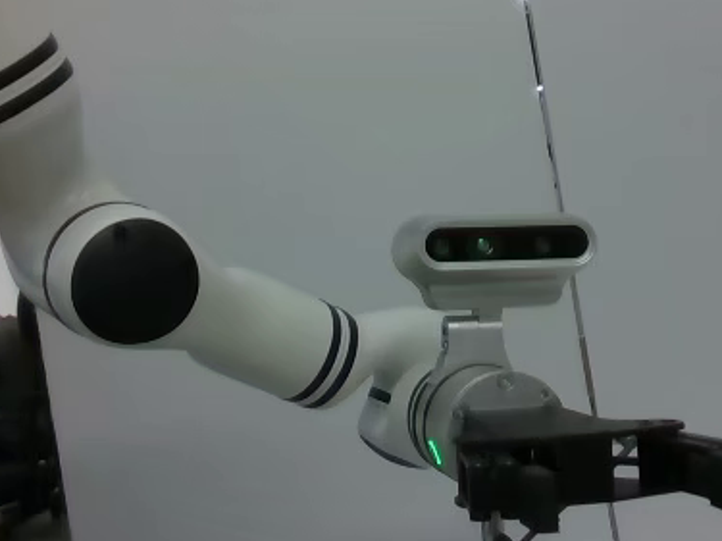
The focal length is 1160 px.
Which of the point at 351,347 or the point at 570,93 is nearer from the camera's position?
the point at 351,347

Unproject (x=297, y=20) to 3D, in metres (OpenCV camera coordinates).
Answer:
(-0.046, -0.182, 0.841)

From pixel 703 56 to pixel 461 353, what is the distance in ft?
1.30

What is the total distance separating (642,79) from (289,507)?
0.40m

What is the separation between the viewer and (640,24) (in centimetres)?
84.2

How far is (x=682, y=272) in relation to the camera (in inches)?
33.42

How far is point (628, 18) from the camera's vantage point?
2.761ft

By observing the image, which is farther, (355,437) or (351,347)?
(355,437)

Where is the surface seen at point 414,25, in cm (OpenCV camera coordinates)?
(3.9, -17.9, 84.2)

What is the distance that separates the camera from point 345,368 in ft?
1.99

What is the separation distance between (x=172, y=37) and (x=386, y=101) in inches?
6.27

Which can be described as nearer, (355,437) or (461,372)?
(461,372)

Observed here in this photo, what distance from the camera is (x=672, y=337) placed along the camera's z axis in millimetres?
851

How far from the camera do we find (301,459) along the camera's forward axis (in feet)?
2.77

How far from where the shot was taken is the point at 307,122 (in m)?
0.84

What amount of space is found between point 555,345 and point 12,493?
3.05m

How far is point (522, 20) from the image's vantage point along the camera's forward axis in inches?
33.11

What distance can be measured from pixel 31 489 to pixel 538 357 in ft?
10.00

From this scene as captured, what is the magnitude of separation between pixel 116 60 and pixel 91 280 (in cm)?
36.2

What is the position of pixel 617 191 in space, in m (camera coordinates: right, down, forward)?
(0.189, -0.058, 0.848)

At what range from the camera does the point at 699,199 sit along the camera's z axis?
846 millimetres
